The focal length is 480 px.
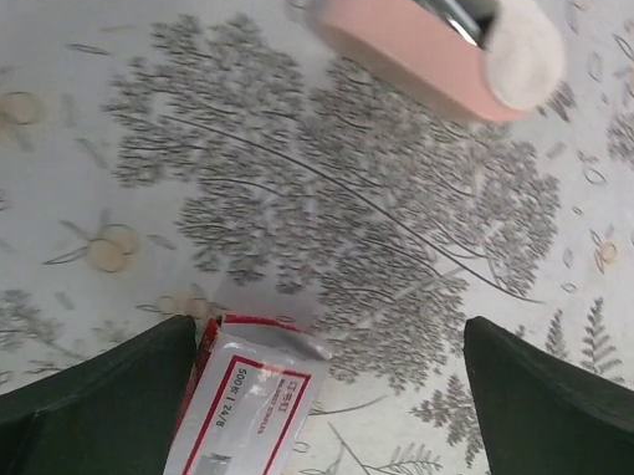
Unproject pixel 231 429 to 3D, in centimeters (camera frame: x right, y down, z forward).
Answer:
(-2.6, 5.8, 14.4)

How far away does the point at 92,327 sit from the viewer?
0.475ft

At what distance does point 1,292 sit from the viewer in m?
0.138

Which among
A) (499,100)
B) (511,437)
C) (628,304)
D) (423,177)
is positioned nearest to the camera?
(511,437)

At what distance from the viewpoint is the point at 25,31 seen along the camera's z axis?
5.08 inches

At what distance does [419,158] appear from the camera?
0.160 meters

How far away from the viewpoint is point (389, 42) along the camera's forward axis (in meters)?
0.127

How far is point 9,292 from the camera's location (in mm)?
138

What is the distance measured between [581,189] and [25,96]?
18.2cm

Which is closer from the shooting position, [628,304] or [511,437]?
[511,437]

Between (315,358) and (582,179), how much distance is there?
0.391 ft

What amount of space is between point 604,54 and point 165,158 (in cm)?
15.4

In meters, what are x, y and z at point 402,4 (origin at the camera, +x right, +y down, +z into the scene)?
(0.022, -0.059, 0.126)

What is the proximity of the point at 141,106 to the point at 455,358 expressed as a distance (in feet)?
0.445

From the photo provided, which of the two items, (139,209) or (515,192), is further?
(515,192)

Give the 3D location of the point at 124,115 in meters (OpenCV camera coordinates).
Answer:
(-0.053, -0.034, 0.138)

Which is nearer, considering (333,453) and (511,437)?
(511,437)

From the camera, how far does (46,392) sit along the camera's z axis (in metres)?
0.088

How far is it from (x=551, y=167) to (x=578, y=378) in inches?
4.04

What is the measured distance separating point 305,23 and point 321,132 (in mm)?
31

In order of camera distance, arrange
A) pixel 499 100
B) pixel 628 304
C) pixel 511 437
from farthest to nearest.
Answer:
pixel 628 304, pixel 499 100, pixel 511 437

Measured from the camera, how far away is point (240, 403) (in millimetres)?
143

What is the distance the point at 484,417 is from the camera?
12.5cm
